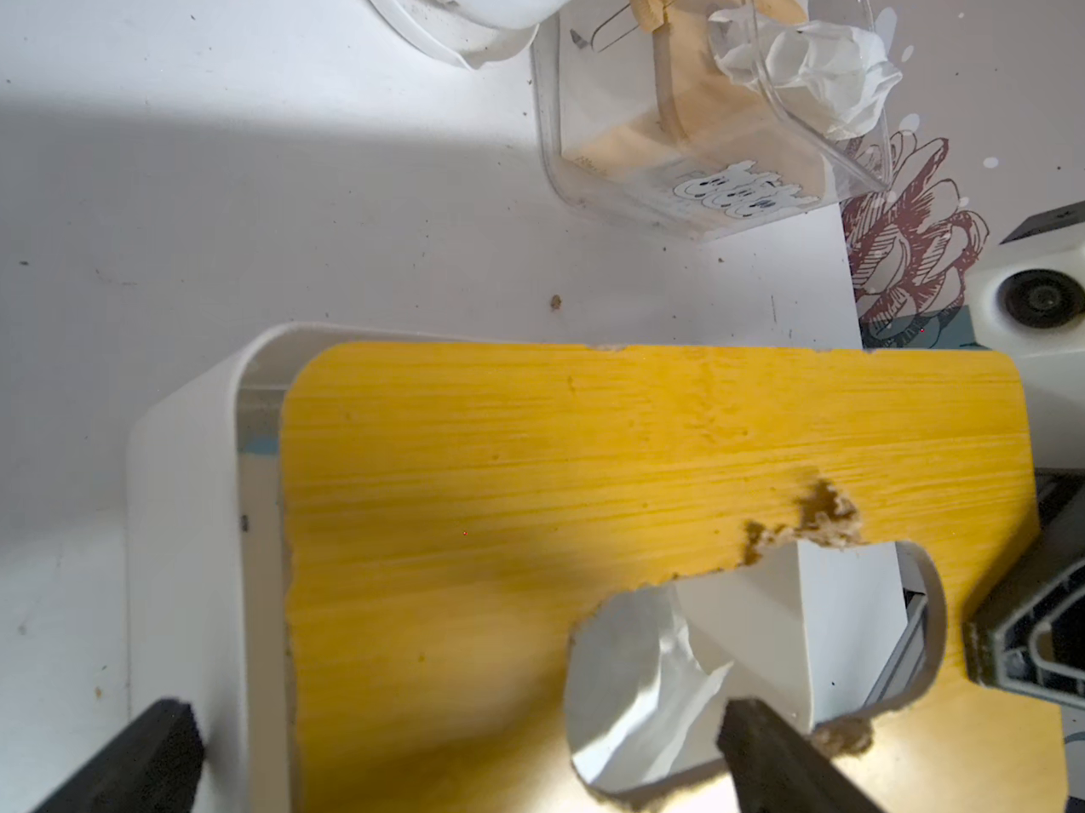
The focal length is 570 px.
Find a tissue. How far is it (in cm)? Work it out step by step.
Pixel: (829, 67)
Edges: (725, 9), (882, 104)
Span in pixels = sqrt((882 - 725)^2 + (104 - 9)^2) = 184 px
Physical span ≈ 7.5 cm
Depth = focal length * physical span / span in pixels = 570 * 7.5 / 184 = 23.2 cm
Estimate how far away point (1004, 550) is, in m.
0.149
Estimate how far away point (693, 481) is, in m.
0.107
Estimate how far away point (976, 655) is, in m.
0.135
